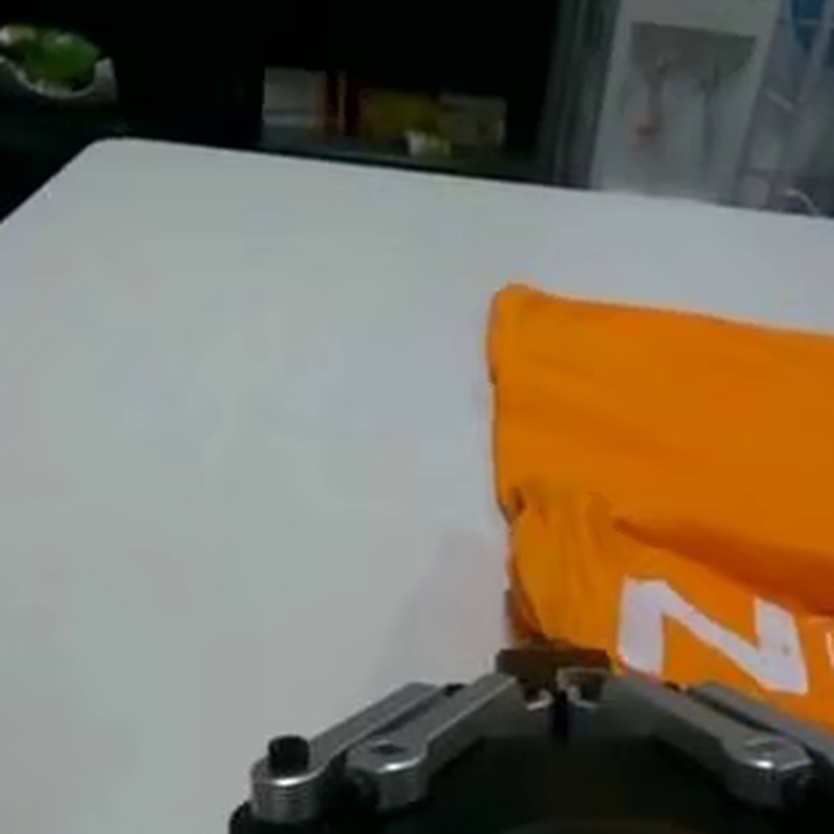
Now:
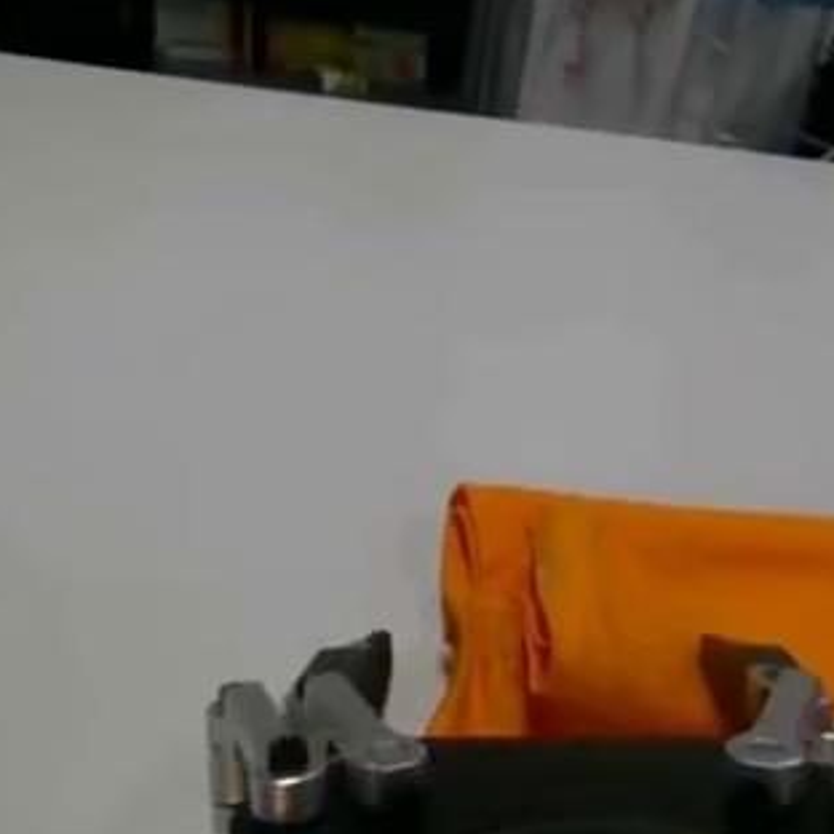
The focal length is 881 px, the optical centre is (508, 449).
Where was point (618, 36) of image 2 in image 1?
[689, 99]
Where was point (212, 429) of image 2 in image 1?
[352, 455]
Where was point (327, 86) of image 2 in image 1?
[415, 151]
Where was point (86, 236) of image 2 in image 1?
[242, 300]
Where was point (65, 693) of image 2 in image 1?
[259, 645]
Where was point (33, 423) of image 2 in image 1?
[216, 449]
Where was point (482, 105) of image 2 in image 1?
[557, 164]
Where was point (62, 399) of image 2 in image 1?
[236, 431]
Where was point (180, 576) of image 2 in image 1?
[335, 565]
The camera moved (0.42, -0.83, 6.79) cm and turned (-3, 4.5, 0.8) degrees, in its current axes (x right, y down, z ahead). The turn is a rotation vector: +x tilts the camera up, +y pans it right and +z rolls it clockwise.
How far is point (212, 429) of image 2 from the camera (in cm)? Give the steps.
Match in image 1: (352, 455)
Lens distortion: small
With the camera's turn undone = (352, 455) rotated by (3, -4.5, -0.8) degrees = (279, 411)
Parallax in x = 279 - 212 = 67 px
Pixels from centre = 279 - 508 = -229 px
Depth = (focal length × move right - pixels from centre × move ahead) / parallax = (881 × 0.42 - (-229) × 6.79) / 67 = (370.02 - (-1554.91)) / 67 = 1924.93 / 67 = 28.7 cm
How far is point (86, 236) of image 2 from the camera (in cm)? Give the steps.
Match in image 1: (242, 300)
Lens distortion: small
With the camera's turn undone = (242, 300) rotated by (3, -4.5, -0.8) degrees = (159, 252)
Parallax in x = 159 - 86 = 73 px
Pixels from centre = 159 - 508 = -349 px
Depth = (focal length × move right - pixels from centre × move ahead) / parallax = (881 × 0.42 - (-349) × 6.79) / 73 = (370.02 - (-2369.71)) / 73 = 2739.73 / 73 = 37.5 cm
